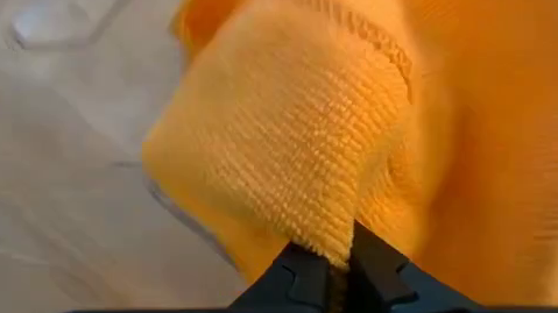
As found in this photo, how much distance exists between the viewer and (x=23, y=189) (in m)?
0.21

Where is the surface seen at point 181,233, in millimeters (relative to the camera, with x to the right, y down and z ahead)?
(-53, 42, 206)

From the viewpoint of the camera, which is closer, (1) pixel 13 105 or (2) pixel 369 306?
(2) pixel 369 306

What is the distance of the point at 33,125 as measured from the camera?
0.22m

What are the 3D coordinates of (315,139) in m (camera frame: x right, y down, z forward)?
(0.009, -0.004, 0.090)

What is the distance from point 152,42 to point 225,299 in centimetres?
14.6

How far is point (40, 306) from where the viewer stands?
209 millimetres

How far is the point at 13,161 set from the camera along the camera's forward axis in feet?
0.71

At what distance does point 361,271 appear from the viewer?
2.83 inches

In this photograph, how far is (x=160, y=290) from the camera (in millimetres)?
204

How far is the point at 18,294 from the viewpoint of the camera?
0.690ft

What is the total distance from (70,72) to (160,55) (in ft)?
0.17

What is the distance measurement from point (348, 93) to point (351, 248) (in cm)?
3.6

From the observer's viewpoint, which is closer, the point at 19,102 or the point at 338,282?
the point at 338,282

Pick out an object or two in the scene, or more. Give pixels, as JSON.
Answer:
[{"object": "orange towel", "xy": [291, 155]}]

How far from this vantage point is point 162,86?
21.2 cm
